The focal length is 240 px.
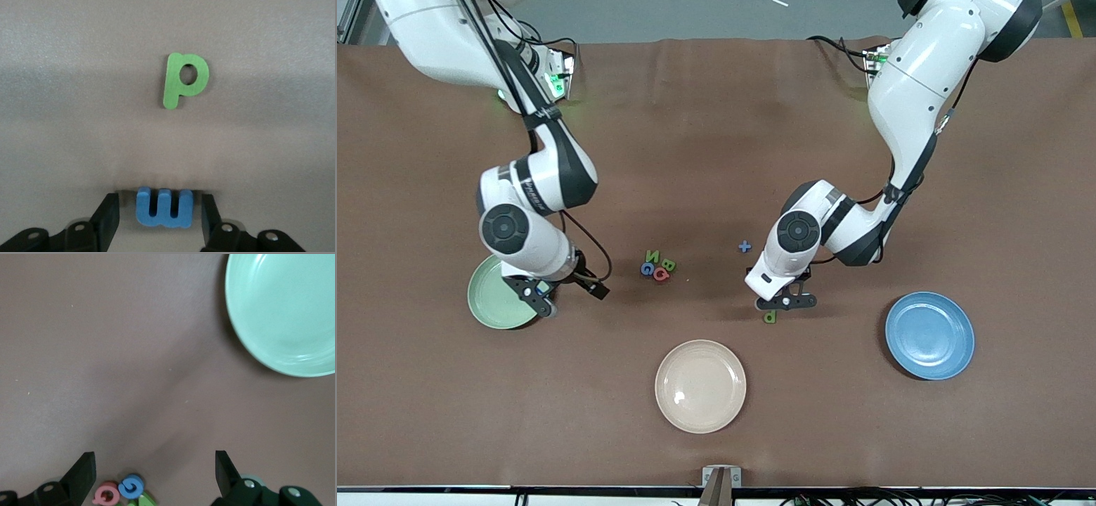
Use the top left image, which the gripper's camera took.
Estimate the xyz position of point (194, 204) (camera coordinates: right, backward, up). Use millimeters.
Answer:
(18, -155, -51)

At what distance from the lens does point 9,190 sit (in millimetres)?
156

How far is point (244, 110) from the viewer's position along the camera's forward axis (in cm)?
14.2

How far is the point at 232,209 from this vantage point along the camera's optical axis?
15.5cm

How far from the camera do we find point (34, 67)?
0.140 m

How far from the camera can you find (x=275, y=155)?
147 mm

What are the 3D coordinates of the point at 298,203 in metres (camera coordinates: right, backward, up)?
(0.086, -0.153, -0.051)

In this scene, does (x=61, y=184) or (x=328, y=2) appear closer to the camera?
(x=328, y=2)

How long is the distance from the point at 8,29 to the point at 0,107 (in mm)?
46

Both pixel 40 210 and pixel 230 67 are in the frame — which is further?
pixel 40 210

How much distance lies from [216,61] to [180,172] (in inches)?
2.80

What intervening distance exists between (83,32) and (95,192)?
98 millimetres

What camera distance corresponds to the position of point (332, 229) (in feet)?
0.512

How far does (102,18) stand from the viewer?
133mm

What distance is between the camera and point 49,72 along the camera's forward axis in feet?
0.460

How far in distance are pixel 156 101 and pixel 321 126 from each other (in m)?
0.102

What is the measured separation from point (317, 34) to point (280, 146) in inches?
2.68

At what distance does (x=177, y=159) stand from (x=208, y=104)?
39 mm

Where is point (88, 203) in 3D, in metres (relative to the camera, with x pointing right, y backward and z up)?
(-0.051, -0.157, -0.051)

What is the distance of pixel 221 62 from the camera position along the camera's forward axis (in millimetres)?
136
